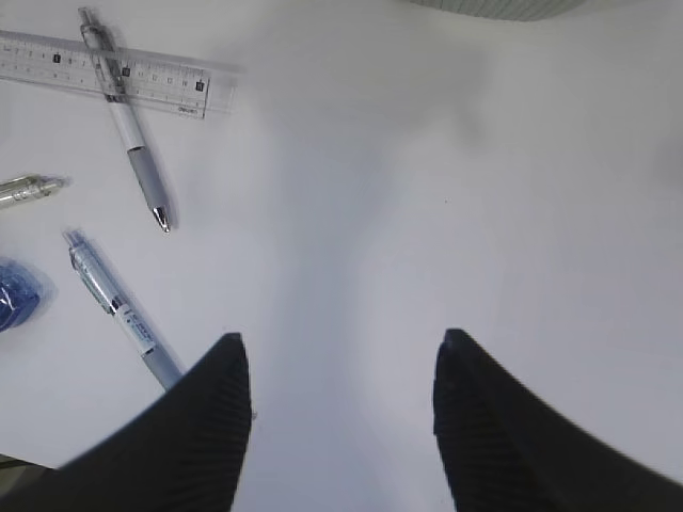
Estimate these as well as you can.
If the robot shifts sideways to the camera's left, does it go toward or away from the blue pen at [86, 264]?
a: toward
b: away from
a

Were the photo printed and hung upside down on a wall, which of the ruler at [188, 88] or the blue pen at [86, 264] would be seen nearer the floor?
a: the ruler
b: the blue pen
a

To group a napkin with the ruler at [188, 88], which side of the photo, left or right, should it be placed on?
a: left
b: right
a

